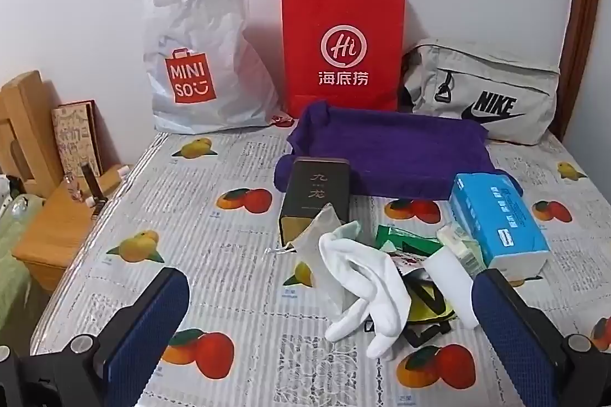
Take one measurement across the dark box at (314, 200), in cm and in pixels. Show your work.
True size ~ 7.8 cm
Endpoints: (283, 200), (348, 202)
Size in pixels = sqrt((348 - 283)**2 + (202 - 200)**2) = 65 px
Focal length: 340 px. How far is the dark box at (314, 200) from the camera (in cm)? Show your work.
Distance from the camera = focal length * true size / size in pixels = 340 * 7.8 / 65 = 40.8 cm
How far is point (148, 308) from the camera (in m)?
0.079
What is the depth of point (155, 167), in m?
0.546
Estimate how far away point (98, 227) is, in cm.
42.0
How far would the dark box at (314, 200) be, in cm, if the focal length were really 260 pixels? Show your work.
Distance from the camera = focal length * true size / size in pixels = 260 * 7.8 / 65 = 31.2 cm
